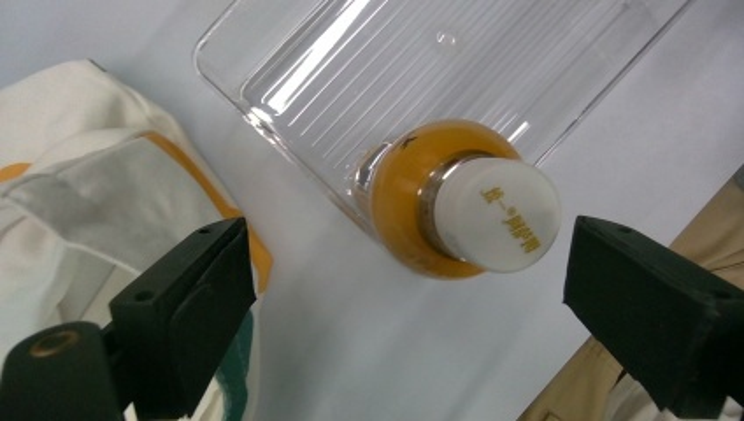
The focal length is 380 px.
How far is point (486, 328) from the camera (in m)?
0.28
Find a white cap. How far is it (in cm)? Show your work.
Position in the image: (497, 206)
Edge pixels: (434, 214), (558, 214)
Size in the image = 558 − 434 = 124 px
True size ≈ 3.2 cm
Distance from the camera = focal length × true size ÷ size in the image = 380 × 3.2 ÷ 124 = 9.8 cm
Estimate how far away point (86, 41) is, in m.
0.23
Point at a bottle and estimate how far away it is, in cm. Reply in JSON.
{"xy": [458, 204], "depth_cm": 9.7}
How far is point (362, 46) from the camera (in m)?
0.25
